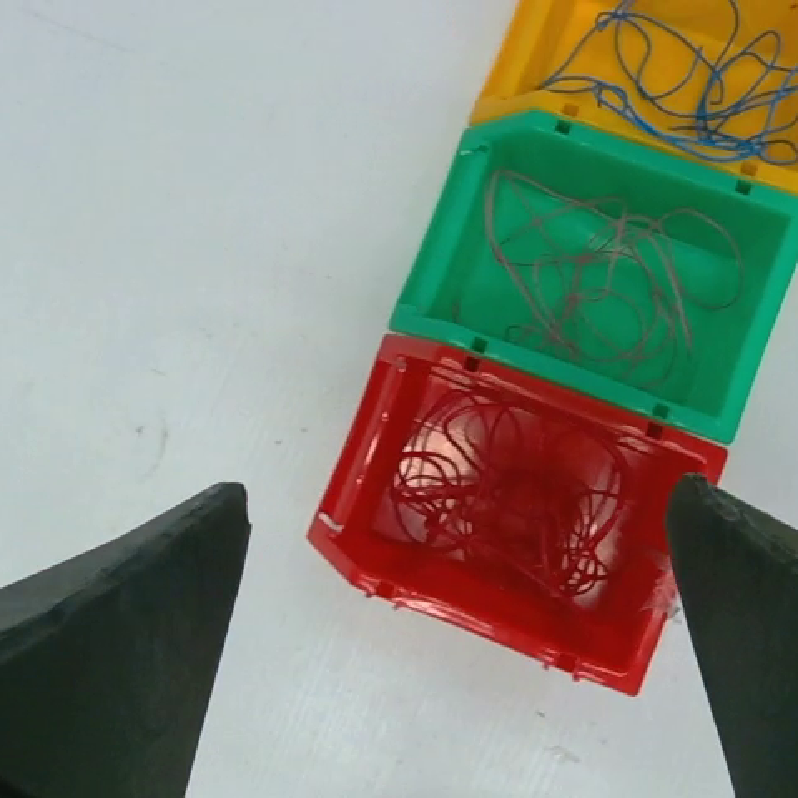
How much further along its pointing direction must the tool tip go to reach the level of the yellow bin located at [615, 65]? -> 33.9 cm
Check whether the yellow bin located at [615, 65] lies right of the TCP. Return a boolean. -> true
